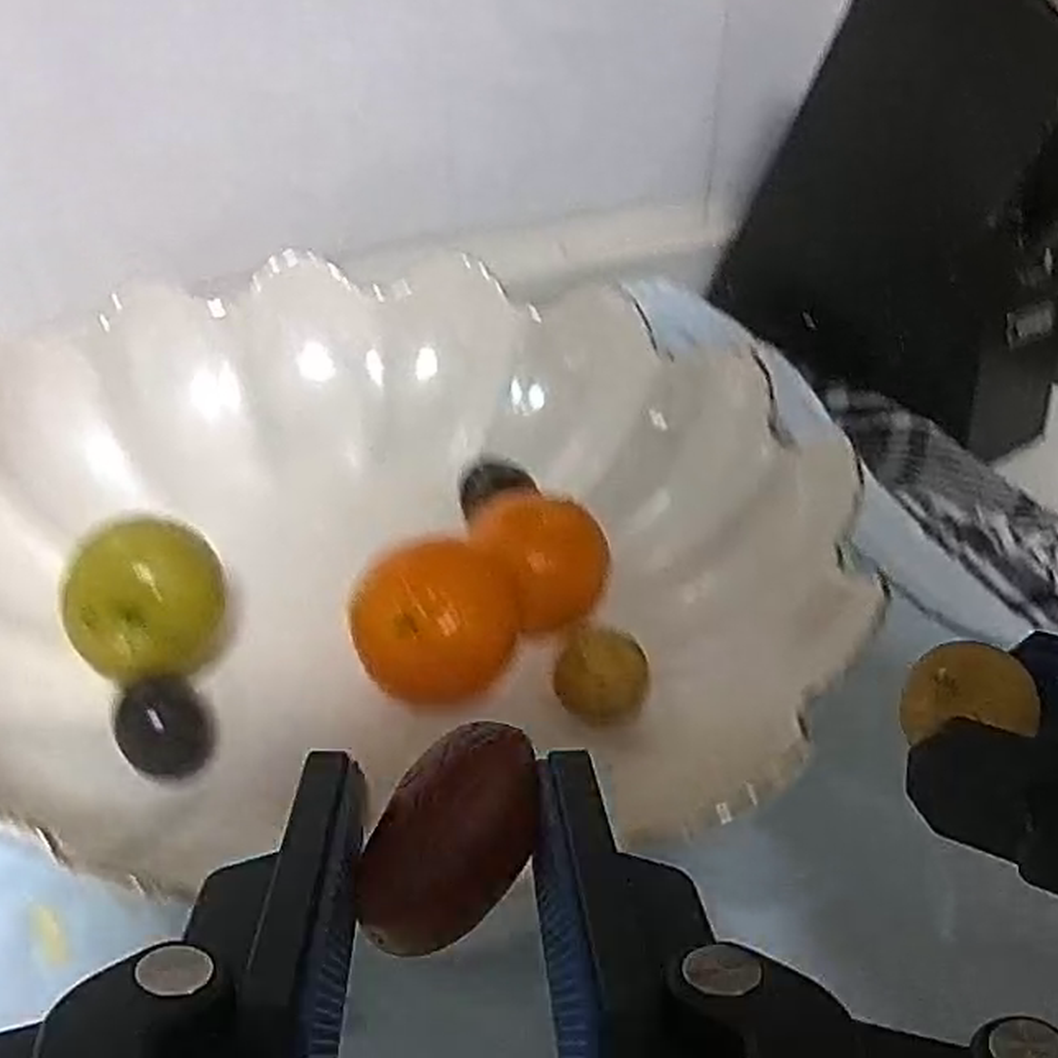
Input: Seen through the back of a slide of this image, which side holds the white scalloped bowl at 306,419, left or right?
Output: Right.
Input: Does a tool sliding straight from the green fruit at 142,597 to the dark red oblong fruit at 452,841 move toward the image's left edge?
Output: No.
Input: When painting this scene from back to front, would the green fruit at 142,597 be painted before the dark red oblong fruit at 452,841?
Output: Yes.
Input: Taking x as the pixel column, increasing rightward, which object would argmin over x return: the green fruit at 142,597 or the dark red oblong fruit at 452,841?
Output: The green fruit.
